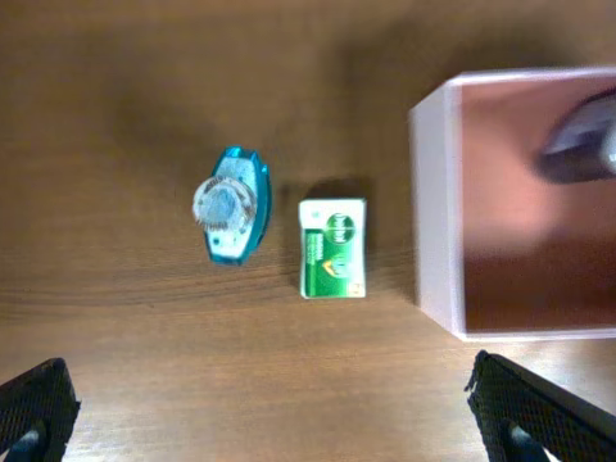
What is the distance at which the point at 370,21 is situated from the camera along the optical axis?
15.05 inches

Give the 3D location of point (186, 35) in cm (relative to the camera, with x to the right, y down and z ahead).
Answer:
(-11.2, -18.0, 37.5)

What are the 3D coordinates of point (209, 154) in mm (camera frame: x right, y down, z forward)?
(-92, -71, 383)

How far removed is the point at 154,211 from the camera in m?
0.384

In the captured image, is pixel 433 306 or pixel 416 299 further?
pixel 416 299

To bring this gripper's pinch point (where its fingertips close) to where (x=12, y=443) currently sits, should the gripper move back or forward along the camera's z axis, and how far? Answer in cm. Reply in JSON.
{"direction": "back", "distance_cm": 2.5}

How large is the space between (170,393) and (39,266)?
177 millimetres

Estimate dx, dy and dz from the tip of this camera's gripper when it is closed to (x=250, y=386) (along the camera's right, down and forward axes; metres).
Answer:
(-0.048, 0.117, 0.304)

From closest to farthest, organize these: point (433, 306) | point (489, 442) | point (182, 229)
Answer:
1. point (489, 442)
2. point (433, 306)
3. point (182, 229)

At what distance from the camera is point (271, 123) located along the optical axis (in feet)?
1.259

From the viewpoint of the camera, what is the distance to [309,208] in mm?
363

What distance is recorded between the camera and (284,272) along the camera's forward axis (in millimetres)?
393

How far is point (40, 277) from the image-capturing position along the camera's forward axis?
38.3 cm

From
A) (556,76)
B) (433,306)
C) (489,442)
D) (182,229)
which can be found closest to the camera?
(489,442)

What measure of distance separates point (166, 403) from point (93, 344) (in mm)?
92

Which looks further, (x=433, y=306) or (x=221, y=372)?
(x=221, y=372)

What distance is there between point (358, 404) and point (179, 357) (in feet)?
0.589

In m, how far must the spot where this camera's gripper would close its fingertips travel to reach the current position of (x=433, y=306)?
0.291

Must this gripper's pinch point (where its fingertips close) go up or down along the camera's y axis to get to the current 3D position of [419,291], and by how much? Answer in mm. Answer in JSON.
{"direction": "down", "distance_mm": 23}

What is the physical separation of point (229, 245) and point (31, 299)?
260 millimetres

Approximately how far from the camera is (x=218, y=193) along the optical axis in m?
0.251

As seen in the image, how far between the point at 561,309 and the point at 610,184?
0.404 feet

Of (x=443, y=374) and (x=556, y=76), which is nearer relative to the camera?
(x=556, y=76)

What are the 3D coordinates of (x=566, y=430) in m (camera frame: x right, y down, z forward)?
(0.041, 0.032, 0.069)

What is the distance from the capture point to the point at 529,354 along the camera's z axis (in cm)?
40.9

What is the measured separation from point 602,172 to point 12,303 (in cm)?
52.0

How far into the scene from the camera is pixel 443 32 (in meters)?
0.386
